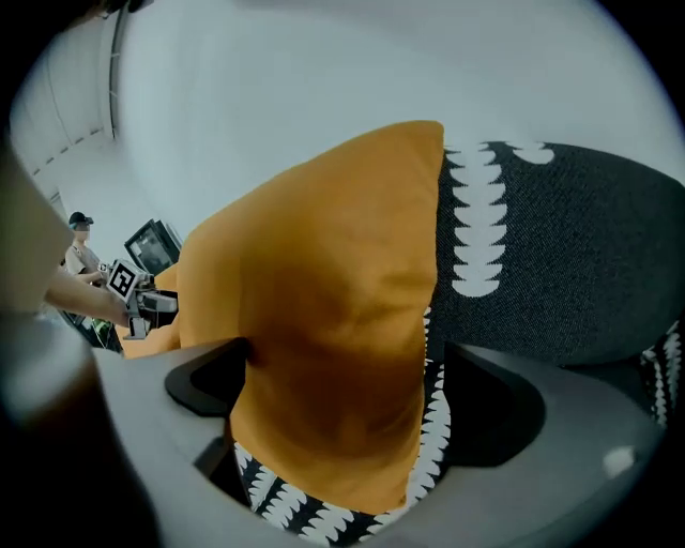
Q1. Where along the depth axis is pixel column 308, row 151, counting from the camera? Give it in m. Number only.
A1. 0.220

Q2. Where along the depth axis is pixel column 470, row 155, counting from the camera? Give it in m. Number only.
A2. 0.116

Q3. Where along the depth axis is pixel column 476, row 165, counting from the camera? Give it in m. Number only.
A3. 0.114

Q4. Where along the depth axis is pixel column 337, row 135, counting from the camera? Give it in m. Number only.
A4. 0.189

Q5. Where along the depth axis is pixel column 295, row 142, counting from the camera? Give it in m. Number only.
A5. 0.218

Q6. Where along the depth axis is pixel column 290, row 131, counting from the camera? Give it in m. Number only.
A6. 0.207

